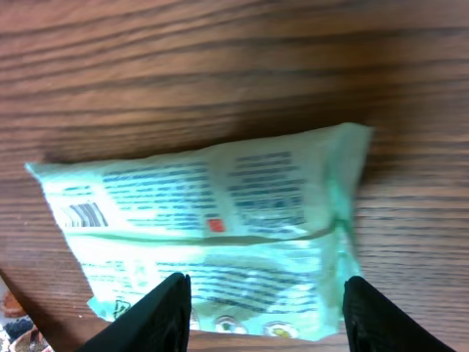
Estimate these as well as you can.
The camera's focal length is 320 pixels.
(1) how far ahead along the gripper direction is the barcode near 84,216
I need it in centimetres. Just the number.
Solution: 3.8
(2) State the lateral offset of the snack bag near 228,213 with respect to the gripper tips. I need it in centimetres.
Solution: left by 1.5
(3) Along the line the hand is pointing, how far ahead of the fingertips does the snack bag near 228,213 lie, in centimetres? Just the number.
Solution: 2.3
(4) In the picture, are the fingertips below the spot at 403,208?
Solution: yes
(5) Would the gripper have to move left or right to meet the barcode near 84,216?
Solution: left
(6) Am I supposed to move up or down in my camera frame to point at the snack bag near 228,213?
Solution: up
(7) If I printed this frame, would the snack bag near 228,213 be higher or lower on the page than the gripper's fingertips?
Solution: higher
